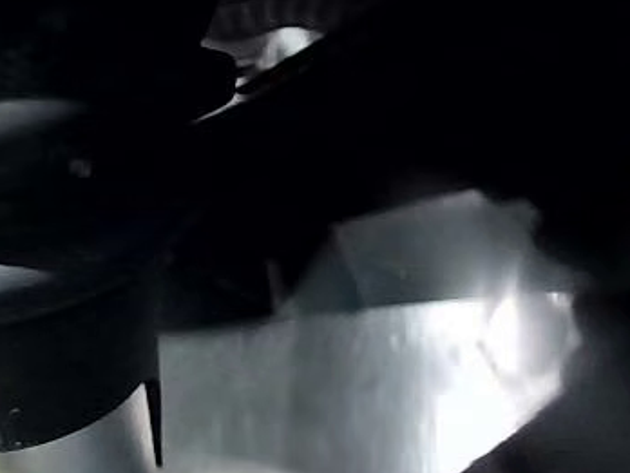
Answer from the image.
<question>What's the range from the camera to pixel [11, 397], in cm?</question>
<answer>5.9</answer>
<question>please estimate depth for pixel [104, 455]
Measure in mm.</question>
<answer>68</answer>
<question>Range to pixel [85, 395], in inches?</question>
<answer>2.5</answer>
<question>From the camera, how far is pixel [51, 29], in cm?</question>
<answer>4.8</answer>
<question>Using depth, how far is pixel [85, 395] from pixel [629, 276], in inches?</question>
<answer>3.1</answer>
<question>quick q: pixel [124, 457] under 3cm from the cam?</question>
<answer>Nope</answer>
